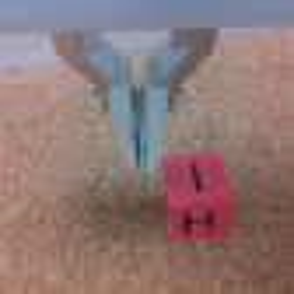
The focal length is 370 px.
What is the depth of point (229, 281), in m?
0.197
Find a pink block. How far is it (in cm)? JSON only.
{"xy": [201, 194], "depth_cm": 19.2}
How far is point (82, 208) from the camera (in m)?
0.232
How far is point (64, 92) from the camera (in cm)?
30.4
